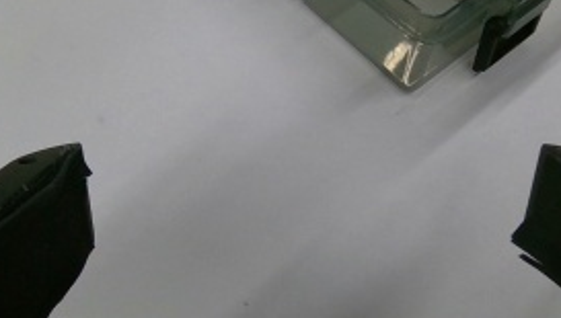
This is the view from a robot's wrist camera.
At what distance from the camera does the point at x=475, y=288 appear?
132 mm
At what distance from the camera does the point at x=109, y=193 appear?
157 mm
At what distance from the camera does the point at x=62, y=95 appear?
177 mm
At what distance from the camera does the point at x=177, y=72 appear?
176 mm
